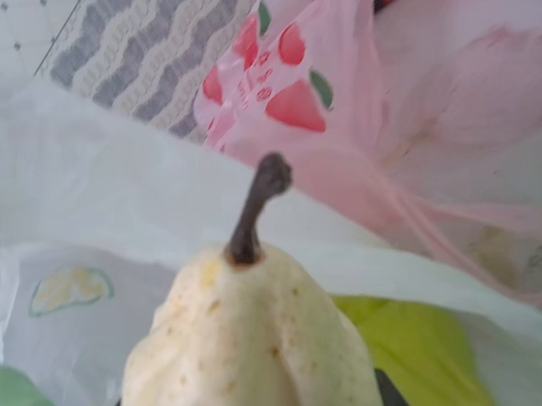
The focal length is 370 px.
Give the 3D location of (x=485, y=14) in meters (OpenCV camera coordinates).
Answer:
(0.190, -0.158, 0.335)

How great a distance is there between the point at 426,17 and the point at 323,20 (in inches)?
5.00

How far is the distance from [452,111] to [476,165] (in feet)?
0.183

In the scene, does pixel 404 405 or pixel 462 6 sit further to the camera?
pixel 462 6

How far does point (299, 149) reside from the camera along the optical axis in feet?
0.922

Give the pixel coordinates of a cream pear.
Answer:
(255, 389)

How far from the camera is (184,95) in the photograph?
0.523 meters

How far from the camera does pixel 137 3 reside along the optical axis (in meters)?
0.436

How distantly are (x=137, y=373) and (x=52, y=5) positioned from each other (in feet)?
1.542

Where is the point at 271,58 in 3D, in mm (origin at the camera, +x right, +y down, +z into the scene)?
(-1, -130, 350)

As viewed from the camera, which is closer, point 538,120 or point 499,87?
point 538,120

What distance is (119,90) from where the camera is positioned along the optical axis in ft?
1.588

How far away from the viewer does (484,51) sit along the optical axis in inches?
12.73

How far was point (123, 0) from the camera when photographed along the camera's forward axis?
430 mm

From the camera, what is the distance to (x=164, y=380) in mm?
67

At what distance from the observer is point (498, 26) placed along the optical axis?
0.322 metres

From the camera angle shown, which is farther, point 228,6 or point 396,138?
point 228,6

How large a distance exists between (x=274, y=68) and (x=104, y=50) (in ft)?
0.813

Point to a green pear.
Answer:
[414,364]

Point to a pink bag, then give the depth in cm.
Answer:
(277, 101), 29.6 cm
